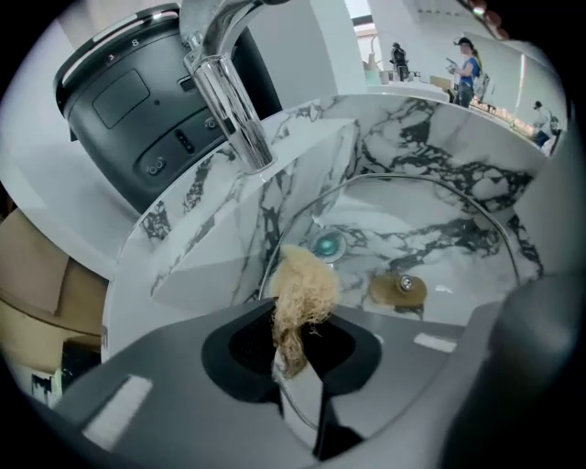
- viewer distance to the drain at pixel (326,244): 22.1 cm
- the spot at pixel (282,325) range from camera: 8.5 cm
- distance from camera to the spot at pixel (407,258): 15.8 cm
